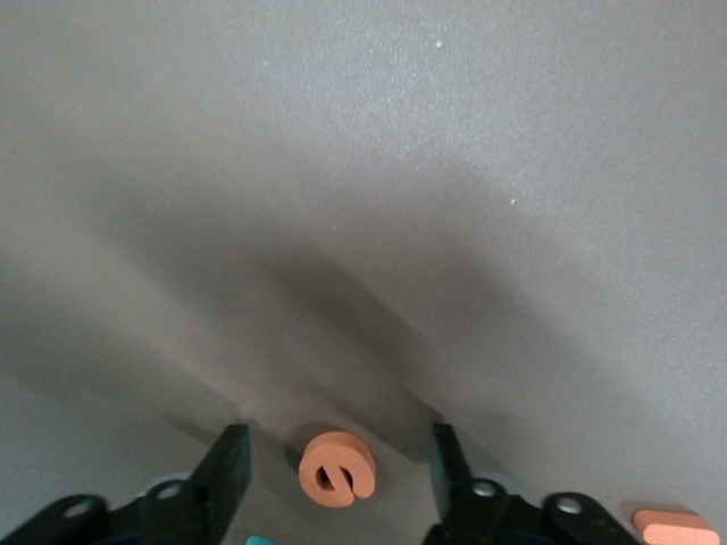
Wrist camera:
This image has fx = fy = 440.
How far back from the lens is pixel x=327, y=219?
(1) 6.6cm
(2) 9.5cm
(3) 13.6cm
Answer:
3
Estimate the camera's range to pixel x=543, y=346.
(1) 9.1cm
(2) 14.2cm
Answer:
2
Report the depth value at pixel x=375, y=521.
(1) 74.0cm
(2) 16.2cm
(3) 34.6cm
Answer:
2
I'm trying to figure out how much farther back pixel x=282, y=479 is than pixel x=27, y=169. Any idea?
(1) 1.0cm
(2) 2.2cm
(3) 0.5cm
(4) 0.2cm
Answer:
2
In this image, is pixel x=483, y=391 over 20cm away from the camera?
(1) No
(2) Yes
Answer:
1
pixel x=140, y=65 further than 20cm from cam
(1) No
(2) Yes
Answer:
1
